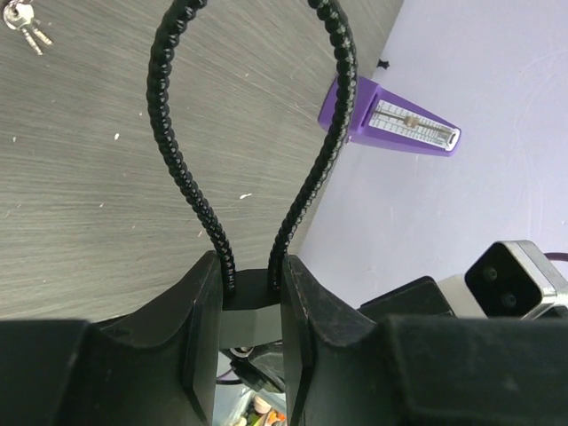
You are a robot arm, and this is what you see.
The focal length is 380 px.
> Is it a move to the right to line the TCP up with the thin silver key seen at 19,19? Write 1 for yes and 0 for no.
0
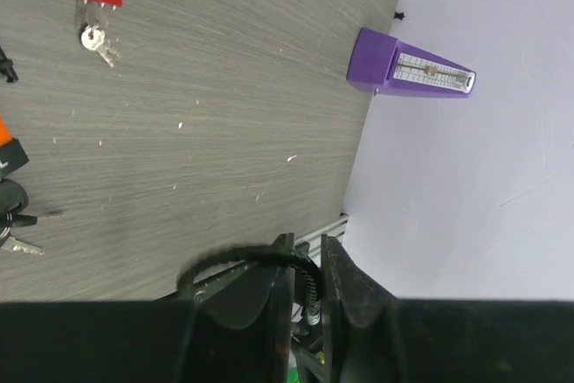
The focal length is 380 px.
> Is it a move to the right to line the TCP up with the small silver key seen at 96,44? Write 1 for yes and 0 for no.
0
